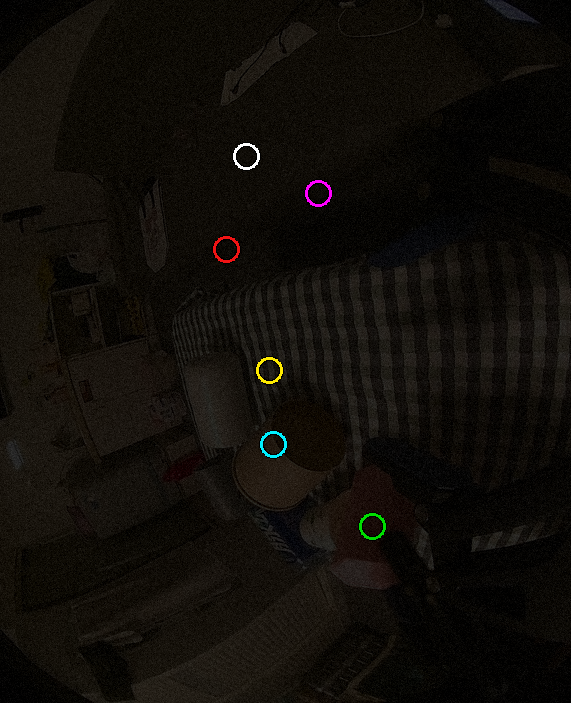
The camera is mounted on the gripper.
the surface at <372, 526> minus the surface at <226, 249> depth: -61.2 cm
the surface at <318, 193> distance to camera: 49.9 cm
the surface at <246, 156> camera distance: 49.3 cm
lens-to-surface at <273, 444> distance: 20.4 cm
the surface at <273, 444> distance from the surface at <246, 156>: 59.8 cm
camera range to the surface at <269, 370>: 29.0 cm
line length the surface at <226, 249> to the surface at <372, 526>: 78.7 cm
